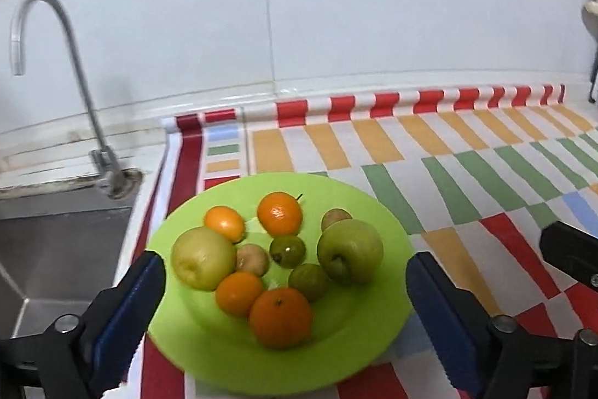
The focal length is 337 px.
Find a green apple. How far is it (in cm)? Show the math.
Position in the image: (349, 252)
Edges: (319, 239), (380, 265)
Size in the image = √((380 - 319)² + (265 - 239)²) = 66 px
Real size ≈ 4.8 cm
Distance = focal length · real size / size in the image = 337 · 4.8 / 66 = 24.5 cm
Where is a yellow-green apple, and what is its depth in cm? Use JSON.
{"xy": [204, 257], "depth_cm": 22.9}
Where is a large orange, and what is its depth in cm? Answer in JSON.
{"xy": [279, 316], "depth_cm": 19.3}
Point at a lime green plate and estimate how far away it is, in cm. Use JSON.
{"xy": [234, 370], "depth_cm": 18.1}
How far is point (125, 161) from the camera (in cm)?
42.8
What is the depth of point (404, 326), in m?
0.21
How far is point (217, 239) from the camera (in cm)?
24.1
